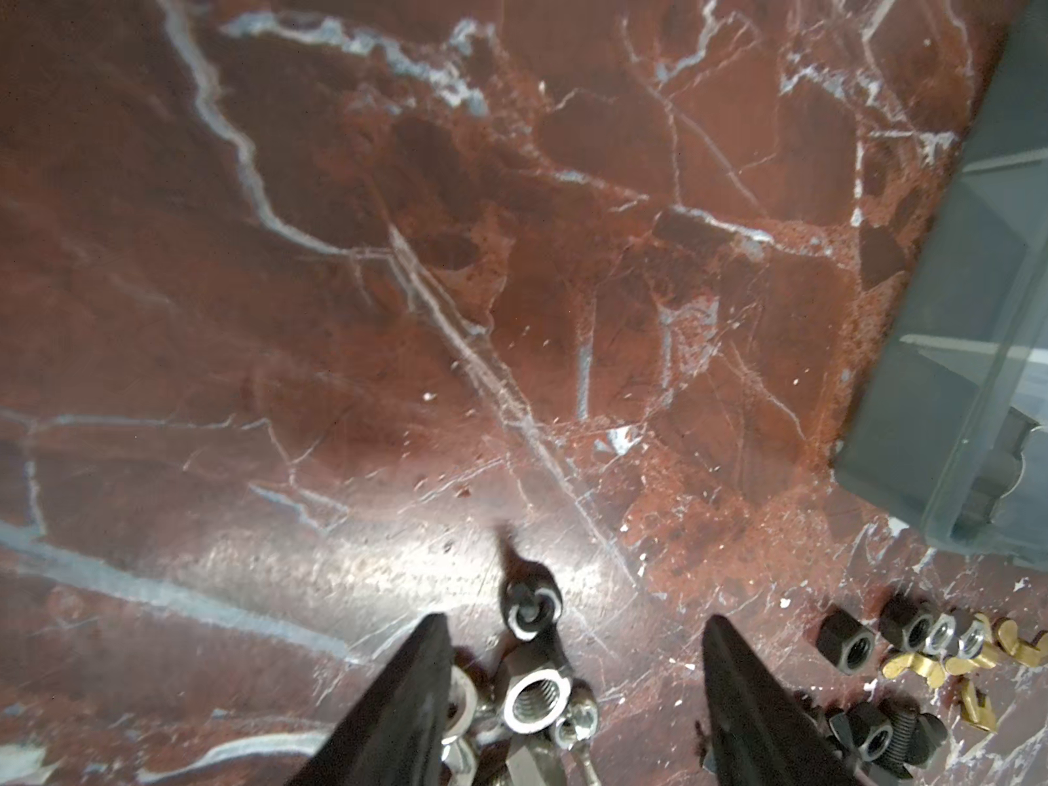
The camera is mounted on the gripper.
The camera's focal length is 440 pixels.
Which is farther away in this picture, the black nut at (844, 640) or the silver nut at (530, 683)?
The black nut is more distant.

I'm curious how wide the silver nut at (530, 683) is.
I'd put it at 0.025 m.

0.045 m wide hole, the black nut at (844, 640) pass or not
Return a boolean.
true

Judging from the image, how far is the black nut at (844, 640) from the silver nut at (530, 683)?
Looks like 0.156 m.

